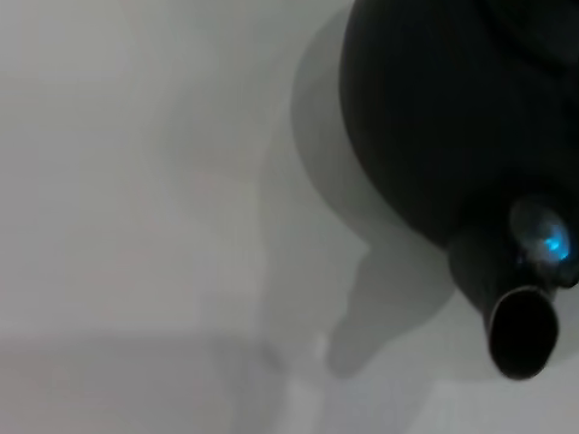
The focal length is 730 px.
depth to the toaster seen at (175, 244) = No toaster visible.
estimated depth of the teapot seen at (450, 84) = 19 centimeters.
